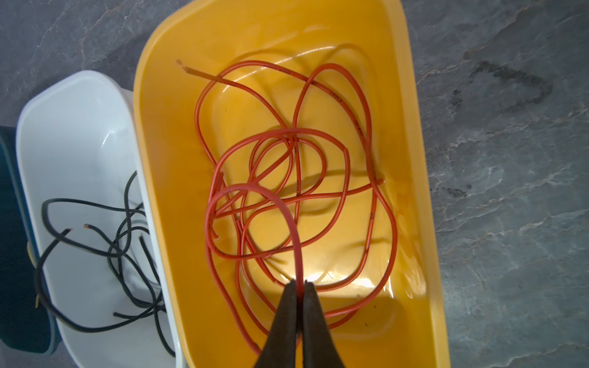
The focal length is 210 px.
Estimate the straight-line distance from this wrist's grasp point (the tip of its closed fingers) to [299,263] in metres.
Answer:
0.02

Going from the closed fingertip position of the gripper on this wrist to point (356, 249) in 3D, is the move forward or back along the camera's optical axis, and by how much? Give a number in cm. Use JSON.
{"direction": "forward", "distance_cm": 6.7}

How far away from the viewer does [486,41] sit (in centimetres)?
12.6

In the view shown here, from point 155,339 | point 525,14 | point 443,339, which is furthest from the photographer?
point 155,339

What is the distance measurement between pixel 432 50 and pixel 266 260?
19.7 centimetres

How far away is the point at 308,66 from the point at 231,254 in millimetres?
155

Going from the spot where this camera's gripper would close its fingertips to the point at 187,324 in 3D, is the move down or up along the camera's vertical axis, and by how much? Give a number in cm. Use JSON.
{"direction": "down", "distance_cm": 4.8}

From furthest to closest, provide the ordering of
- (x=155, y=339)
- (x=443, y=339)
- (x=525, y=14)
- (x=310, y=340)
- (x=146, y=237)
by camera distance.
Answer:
(x=146, y=237)
(x=155, y=339)
(x=525, y=14)
(x=443, y=339)
(x=310, y=340)

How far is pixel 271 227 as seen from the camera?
18.4cm

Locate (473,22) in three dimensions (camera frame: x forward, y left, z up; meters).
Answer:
(0.127, -0.108, 0.089)

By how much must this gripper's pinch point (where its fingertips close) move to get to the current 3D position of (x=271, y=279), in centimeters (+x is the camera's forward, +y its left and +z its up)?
(8.9, 2.2, -3.5)

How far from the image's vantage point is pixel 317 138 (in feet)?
0.53

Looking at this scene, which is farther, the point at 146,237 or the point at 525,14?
the point at 146,237

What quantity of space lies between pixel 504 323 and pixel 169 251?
233 mm

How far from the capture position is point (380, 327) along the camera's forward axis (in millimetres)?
160

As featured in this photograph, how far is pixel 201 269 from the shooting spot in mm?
161

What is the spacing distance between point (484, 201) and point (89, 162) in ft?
1.22

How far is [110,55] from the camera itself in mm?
231

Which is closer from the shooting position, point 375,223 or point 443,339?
point 443,339

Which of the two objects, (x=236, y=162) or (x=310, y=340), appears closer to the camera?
(x=310, y=340)

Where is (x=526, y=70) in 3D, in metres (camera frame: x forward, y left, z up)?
(0.121, -0.135, 0.059)

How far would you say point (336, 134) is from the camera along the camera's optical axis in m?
0.16

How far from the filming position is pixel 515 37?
12.1 cm

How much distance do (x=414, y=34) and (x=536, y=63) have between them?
6.9cm

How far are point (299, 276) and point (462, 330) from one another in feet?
0.48

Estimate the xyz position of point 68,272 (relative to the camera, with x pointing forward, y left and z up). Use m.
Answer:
(0.210, 0.234, -0.091)

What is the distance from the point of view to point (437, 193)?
143mm
